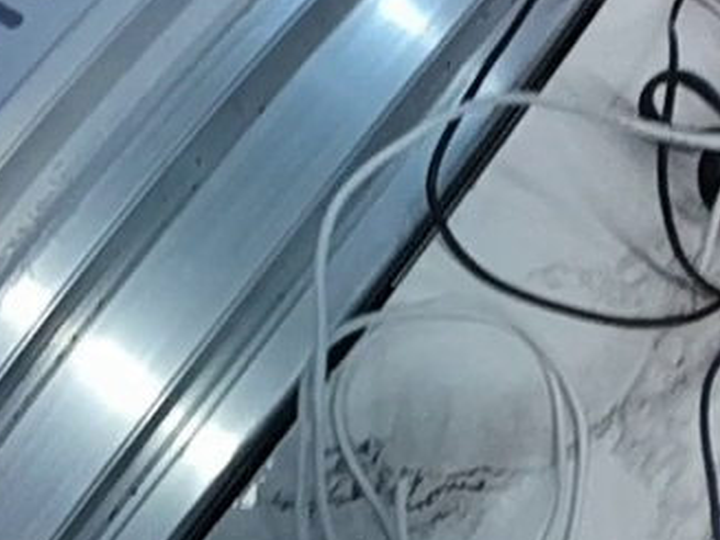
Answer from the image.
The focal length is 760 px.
dist the surface at (196, 135) to the surface at (220, 156) (cm): 0.7
distance from camera to the surface at (196, 135) (cm): 15.1
measured depth of the surface at (593, 453) (cm): 13.8
